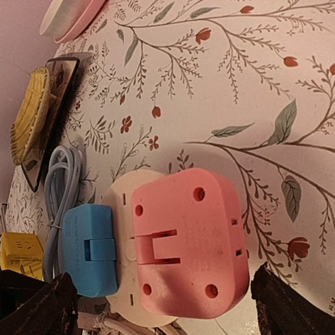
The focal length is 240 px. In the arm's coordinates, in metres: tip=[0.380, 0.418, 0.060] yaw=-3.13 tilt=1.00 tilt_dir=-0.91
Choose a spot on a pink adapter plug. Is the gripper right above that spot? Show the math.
Pink adapter plug: at (192, 243)
Where the gripper would land: (175, 284)
Gap right in the picture: about 0.010 m
Gap up in the picture: about 0.019 m
Picture right, in the arm's axes = (cos(yaw), sin(yaw)) = (cos(-3.13), sin(-3.13)) = (-1.000, -0.012)
Picture up, in the arm's axes = (-sin(yaw), cos(yaw)) = (0.012, -1.000)
Move = gap right * picture right + gap up * picture up = 0.010 * (-1.000, -0.012) + 0.019 * (0.012, -1.000) = (-0.010, -0.019) m
New position = tip + move = (0.380, 0.418) + (-0.010, -0.019) = (0.370, 0.399) m
Length of the move = sqrt((-0.010)^2 + (-0.019)^2) = 0.021 m
Lined up (within 0.02 m)? 0.021 >= 0.02, so no
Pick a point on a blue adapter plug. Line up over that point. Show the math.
Blue adapter plug: at (90, 246)
Where the gripper would land: (175, 284)
Gap right in the picture: about -0.072 m
Gap up in the picture: about 0.015 m
Picture right, in the arm's axes = (cos(yaw), sin(yaw)) = (cos(-3.13), sin(-3.13)) = (-1.000, -0.012)
Picture up, in the arm's axes = (-sin(yaw), cos(yaw)) = (0.012, -1.000)
Move = gap right * picture right + gap up * picture up = -0.072 * (-1.000, -0.012) + 0.015 * (0.012, -1.000) = (0.072, -0.014) m
New position = tip + move = (0.380, 0.418) + (0.072, -0.014) = (0.452, 0.404) m
Length of the move = sqrt(0.072^2 + (-0.014)^2) = 0.073 m
Lined up already (within 0.02 m)? 0.073 >= 0.02, so no
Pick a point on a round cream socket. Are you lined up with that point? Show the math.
Round cream socket: at (118, 200)
Where the gripper would land: (175, 284)
Gap right in the picture: about -0.059 m
Gap up in the picture: about 0.047 m
Picture right, in the arm's axes = (cos(yaw), sin(yaw)) = (cos(-3.13), sin(-3.13)) = (-1.000, -0.012)
Picture up, in the arm's axes = (-sin(yaw), cos(yaw)) = (0.012, -1.000)
Move = gap right * picture right + gap up * picture up = -0.059 * (-1.000, -0.012) + 0.047 * (0.012, -1.000) = (0.060, -0.046) m
New position = tip + move = (0.380, 0.418) + (0.060, -0.046) = (0.440, 0.372) m
Length of the move = sqrt(0.060^2 + (-0.046)^2) = 0.076 m
Lined up (within 0.02 m)? 0.076 >= 0.02, so no
